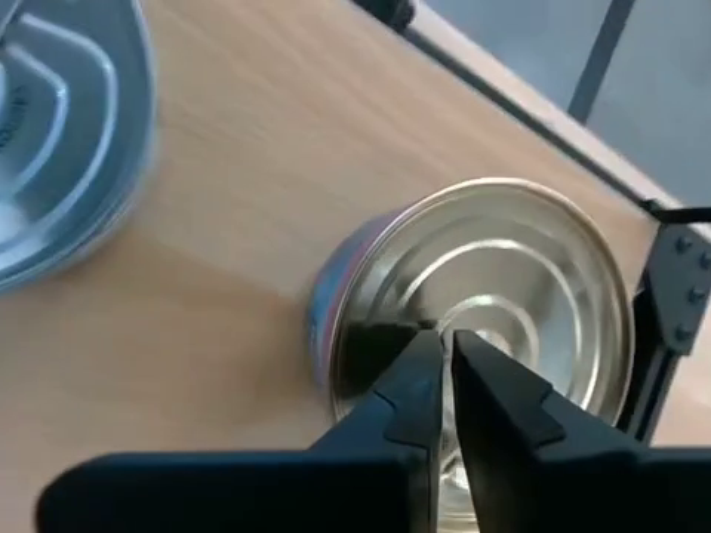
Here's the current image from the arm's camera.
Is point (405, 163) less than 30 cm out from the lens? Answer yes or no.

Yes.

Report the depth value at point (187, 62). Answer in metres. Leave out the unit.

0.13

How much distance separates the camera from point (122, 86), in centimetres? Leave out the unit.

12

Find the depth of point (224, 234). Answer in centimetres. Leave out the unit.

13

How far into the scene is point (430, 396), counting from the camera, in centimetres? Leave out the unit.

7

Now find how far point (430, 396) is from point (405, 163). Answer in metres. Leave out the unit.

0.09

